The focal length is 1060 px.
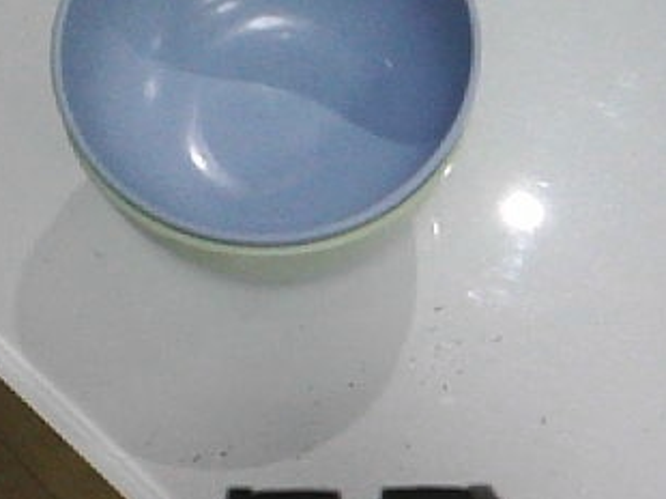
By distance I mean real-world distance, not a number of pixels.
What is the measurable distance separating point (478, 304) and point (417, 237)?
3.4cm

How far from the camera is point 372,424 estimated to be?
0.352 metres

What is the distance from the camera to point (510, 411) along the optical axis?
355 millimetres

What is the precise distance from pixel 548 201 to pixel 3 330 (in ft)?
0.664

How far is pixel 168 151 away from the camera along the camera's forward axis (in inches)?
14.69

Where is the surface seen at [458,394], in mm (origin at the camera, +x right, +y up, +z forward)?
(43, -49, 358)

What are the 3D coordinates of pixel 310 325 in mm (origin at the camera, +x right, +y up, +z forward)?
(-8, -27, 369)

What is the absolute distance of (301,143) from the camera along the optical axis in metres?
0.385

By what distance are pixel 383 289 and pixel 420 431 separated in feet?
0.178

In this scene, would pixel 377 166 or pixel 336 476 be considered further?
pixel 377 166

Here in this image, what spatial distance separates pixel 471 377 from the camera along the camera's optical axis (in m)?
0.361

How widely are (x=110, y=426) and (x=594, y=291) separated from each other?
17.5cm

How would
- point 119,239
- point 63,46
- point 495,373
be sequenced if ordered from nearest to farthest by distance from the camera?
point 63,46 → point 495,373 → point 119,239

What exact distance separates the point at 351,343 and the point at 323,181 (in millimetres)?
58

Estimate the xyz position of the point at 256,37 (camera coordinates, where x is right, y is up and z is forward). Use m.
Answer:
(-0.028, 0.078, 0.394)

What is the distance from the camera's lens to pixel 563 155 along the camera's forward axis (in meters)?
0.406

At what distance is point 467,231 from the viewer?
389 mm

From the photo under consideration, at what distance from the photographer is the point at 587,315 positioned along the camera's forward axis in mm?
373

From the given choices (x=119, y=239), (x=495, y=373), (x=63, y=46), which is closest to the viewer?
(x=63, y=46)

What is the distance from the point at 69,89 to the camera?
0.335 m

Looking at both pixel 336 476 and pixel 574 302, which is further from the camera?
pixel 574 302

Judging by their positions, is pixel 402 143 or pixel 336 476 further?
pixel 402 143

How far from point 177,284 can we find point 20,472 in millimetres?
790
